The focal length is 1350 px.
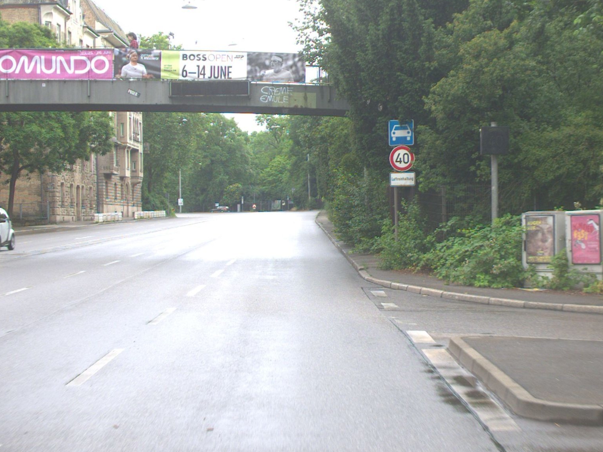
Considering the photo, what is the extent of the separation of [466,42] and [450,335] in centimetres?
1448

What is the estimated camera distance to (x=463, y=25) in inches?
1175

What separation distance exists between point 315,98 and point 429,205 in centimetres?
1314

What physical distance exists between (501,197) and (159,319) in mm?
16782

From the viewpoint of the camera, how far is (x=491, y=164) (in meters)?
28.7

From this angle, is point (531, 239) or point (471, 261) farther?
point (471, 261)

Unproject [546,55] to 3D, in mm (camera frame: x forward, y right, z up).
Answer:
(31970, 5812, 4016)

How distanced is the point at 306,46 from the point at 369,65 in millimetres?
8392

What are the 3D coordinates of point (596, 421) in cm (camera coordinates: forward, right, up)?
(938, 205, -135)

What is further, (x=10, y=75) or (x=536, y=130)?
(x=10, y=75)

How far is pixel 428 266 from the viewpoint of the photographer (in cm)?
2985

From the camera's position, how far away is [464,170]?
30.0 meters

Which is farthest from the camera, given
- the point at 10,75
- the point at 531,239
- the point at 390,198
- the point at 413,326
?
the point at 10,75

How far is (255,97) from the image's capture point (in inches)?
1674

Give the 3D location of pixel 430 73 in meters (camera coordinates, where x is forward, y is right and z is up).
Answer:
(30.71, 2.94, 3.45)

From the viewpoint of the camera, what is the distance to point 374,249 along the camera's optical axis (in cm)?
3751

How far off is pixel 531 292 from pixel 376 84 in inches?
376

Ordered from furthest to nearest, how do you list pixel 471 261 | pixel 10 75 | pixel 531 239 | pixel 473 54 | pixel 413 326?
1. pixel 10 75
2. pixel 473 54
3. pixel 471 261
4. pixel 531 239
5. pixel 413 326

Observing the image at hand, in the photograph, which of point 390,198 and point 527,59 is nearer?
point 527,59

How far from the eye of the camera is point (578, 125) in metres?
30.5

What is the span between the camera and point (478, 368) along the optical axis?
1268 centimetres

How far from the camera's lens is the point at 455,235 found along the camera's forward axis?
29.4 m

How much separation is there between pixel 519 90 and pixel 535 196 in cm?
268
